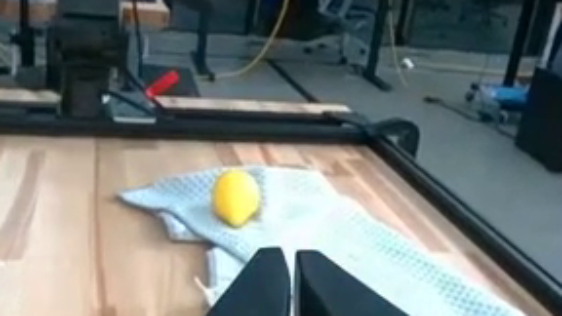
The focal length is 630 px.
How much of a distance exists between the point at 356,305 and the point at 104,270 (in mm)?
435

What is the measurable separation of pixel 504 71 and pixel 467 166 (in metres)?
2.15

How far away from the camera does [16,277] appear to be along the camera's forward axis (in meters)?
0.46

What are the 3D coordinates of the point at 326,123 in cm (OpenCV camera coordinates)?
(6.2, -4.7, 89.4)

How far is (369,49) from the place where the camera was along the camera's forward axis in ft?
16.57

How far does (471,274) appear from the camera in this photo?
1.845 feet

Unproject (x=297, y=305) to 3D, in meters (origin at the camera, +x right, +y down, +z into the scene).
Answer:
(0.002, 0.021, 0.091)

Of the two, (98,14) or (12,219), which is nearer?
(12,219)

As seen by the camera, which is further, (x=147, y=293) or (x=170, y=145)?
(x=170, y=145)

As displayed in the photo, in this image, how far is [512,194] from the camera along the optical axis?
3.25m

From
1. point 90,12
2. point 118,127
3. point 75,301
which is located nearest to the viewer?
point 75,301

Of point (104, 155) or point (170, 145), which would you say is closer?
point (104, 155)

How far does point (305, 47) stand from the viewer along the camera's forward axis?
5.37 meters

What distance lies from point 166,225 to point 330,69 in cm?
472.2

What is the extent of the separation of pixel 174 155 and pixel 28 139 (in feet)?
0.56

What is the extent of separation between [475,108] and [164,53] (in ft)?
7.60

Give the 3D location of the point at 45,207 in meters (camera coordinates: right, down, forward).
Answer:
(-0.215, 0.045, 0.566)

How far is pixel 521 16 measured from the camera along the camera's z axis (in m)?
4.68

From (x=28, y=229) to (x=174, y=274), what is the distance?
0.14 metres

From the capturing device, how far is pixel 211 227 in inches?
21.74

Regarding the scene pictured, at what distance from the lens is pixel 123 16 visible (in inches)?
28.57

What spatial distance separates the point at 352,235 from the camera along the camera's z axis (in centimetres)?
58.3

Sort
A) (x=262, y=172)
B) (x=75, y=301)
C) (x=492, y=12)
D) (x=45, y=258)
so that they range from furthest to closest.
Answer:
(x=492, y=12), (x=262, y=172), (x=45, y=258), (x=75, y=301)
